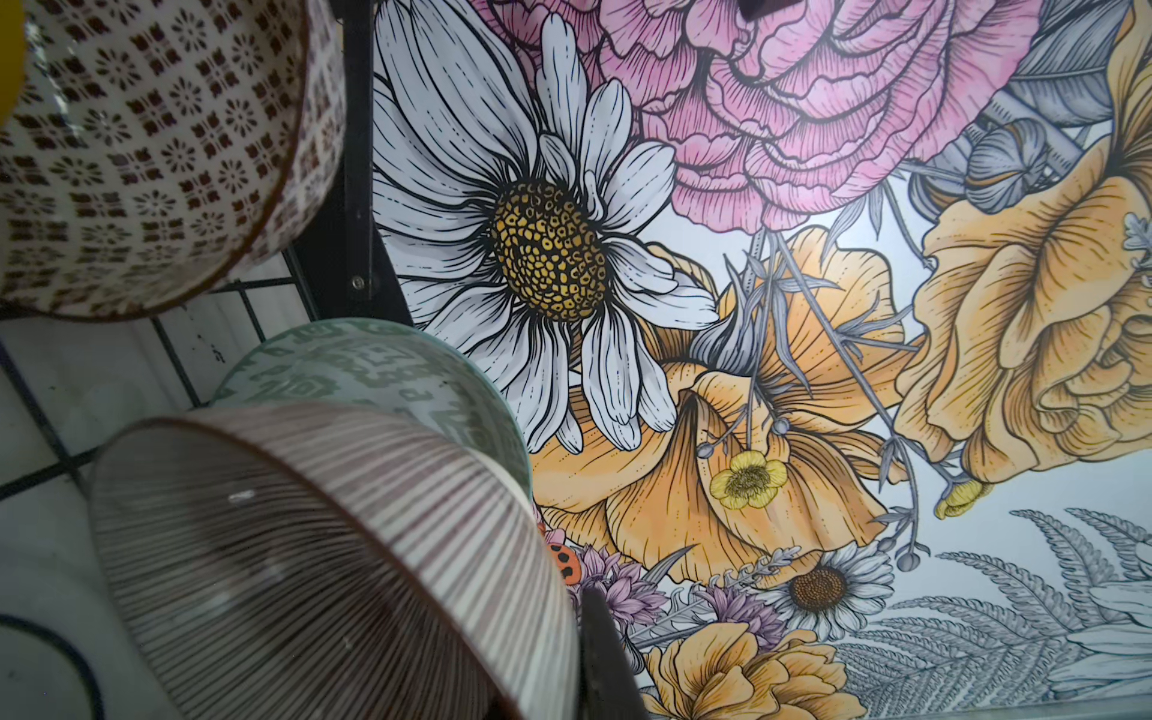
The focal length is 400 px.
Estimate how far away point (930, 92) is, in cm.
25.8
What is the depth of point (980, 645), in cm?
41.1
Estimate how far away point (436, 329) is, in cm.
33.6
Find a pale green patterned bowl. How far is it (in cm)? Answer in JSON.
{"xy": [362, 361], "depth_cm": 16.7}
